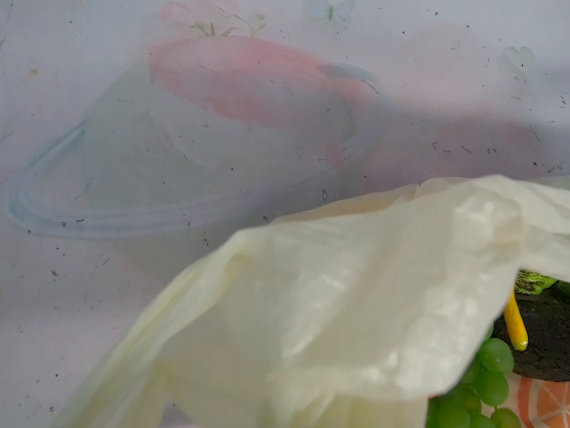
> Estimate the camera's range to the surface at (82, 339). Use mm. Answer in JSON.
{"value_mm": 253}
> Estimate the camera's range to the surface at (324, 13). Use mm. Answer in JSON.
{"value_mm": 334}
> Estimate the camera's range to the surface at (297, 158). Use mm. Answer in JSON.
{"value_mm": 292}
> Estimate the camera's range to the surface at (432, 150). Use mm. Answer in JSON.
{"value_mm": 302}
